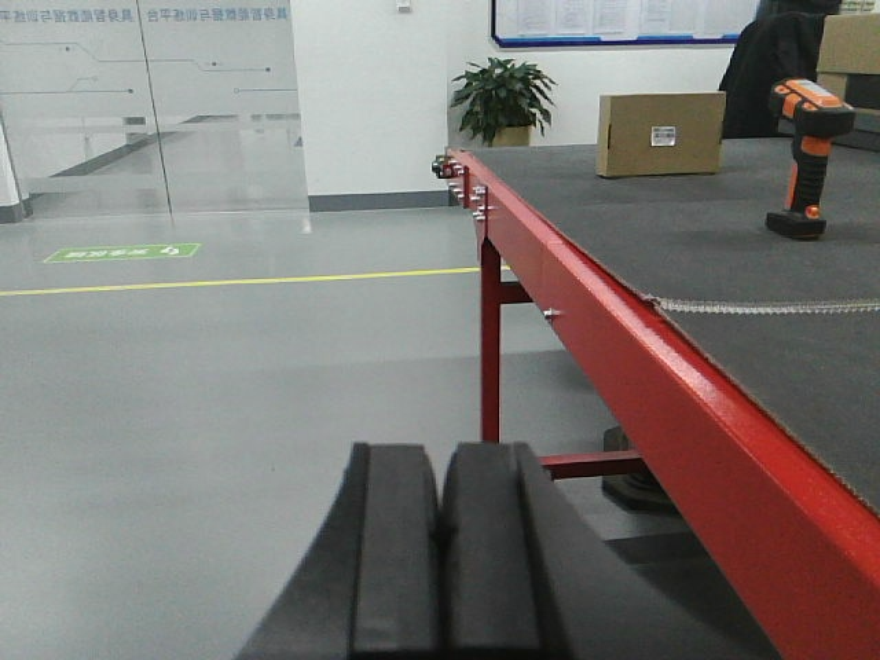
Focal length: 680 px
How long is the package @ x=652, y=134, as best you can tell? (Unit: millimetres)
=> 198 millimetres or so.
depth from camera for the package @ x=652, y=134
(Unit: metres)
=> Close to 1.072 metres.
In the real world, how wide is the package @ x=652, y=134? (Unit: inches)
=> About 4.8 inches across.
